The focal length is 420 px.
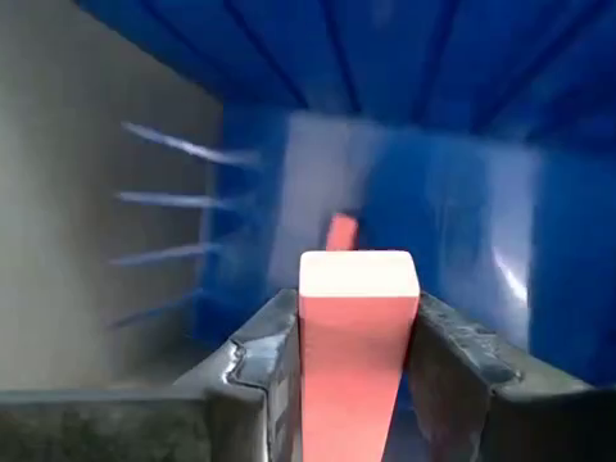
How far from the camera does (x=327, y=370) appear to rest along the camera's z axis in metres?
0.092

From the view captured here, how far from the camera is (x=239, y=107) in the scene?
28.9cm

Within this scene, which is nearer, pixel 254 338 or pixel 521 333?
pixel 254 338

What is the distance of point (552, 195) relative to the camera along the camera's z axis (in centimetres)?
25.4

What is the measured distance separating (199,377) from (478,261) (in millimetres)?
239

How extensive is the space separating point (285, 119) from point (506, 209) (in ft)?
0.513

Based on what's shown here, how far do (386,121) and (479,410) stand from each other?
0.230m

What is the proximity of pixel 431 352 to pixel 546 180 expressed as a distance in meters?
0.223

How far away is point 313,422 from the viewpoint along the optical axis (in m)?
0.103

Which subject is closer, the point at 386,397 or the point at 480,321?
the point at 386,397

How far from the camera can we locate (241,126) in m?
0.289

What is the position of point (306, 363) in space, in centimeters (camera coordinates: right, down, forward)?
(0.0, 2.9, 9.0)

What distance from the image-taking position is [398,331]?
86 millimetres

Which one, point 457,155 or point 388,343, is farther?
point 457,155

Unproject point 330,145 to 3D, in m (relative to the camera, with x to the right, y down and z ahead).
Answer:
(0.015, -0.058, 0.280)

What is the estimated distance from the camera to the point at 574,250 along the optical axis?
0.250 metres

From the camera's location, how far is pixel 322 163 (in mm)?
281

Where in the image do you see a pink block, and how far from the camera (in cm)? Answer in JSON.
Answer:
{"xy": [357, 326], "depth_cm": 8.4}
